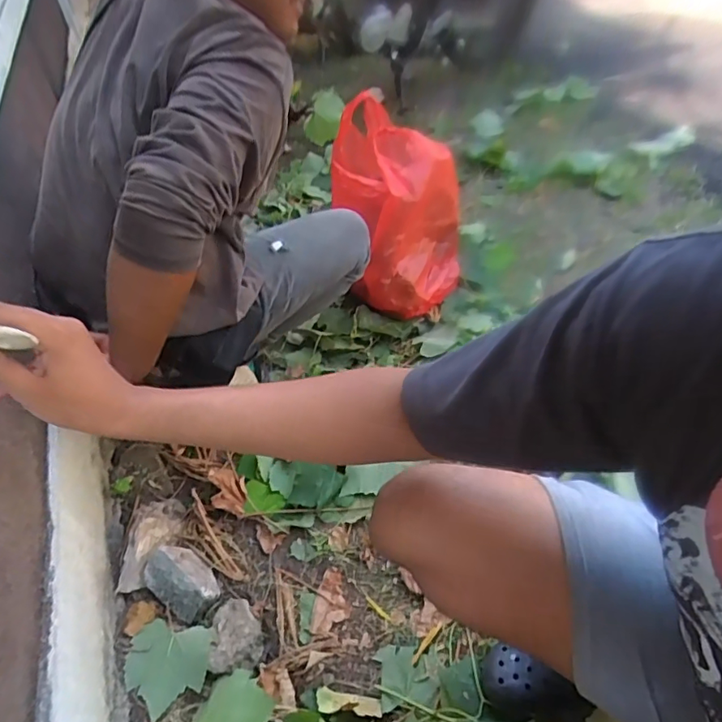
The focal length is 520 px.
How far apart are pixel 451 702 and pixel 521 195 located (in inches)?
62.39

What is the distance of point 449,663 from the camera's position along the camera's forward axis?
0.816 m

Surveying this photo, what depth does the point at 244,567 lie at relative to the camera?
936mm

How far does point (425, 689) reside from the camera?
0.793 m

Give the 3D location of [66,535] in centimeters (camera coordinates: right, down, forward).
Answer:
(-44.5, 26.4, 78.0)

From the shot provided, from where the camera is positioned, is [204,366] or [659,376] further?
[204,366]

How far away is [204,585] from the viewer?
2.853ft

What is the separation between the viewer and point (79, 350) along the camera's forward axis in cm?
41.3

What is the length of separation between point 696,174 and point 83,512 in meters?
2.104

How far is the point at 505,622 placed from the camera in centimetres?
50.5

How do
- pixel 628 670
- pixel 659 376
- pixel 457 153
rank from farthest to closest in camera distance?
pixel 457 153
pixel 628 670
pixel 659 376

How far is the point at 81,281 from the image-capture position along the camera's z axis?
2.612 ft

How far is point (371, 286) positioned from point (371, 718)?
0.898m

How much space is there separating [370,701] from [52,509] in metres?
0.560

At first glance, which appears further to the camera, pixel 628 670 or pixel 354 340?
pixel 354 340

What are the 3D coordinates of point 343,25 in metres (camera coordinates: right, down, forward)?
(-0.074, -1.426, 2.196)

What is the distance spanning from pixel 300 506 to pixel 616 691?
0.640m

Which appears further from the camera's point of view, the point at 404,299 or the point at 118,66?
the point at 404,299

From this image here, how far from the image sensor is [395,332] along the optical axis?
4.357ft

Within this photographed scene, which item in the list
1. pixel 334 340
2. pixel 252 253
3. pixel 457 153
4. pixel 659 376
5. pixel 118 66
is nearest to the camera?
pixel 659 376

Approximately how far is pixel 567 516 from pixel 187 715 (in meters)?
0.645

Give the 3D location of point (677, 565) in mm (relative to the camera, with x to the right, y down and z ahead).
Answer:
(193, 125, 314)

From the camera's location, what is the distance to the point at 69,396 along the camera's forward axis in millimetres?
407
